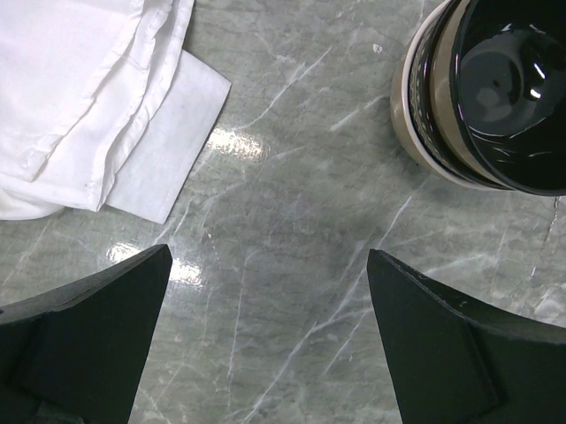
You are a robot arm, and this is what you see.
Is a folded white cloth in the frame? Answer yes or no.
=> Yes.
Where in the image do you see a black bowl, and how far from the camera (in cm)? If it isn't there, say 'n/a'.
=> 504,88, 19 centimetres
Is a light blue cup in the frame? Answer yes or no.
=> No.
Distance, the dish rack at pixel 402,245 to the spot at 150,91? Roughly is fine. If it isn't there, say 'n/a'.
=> n/a
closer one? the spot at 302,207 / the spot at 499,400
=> The spot at 499,400.
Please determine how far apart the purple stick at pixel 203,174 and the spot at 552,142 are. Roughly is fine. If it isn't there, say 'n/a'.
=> n/a
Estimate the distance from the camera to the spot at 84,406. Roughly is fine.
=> 9 centimetres.
